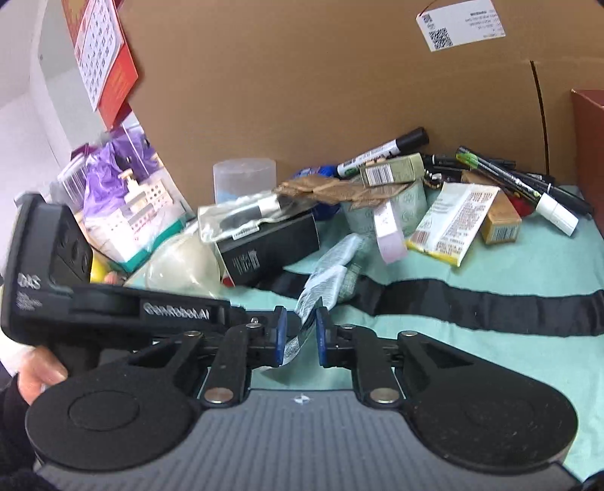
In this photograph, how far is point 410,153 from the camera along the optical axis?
27.3 cm

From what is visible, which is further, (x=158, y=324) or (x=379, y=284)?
(x=379, y=284)

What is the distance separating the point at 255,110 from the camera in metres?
0.343

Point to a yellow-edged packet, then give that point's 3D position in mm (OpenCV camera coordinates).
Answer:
(453,223), at (122, -23, 206)

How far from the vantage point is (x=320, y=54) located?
9.78 inches

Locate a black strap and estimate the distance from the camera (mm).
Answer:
(491, 306), 151 mm

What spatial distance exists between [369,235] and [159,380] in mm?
235

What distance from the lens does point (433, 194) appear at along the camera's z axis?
26.7cm

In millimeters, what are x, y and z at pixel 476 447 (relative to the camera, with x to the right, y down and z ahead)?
(32, 36, 36)

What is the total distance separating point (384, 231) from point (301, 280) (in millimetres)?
97

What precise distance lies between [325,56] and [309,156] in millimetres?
136

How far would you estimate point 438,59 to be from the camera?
195 mm

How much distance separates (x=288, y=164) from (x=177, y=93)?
0.239 meters

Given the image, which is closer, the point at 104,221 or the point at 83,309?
the point at 83,309

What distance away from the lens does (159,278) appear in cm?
26.3

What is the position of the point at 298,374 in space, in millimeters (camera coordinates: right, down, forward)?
(-4, 80, 173)

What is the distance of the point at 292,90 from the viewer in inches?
11.69

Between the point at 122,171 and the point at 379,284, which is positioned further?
the point at 122,171

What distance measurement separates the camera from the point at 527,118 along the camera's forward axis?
0.595 feet
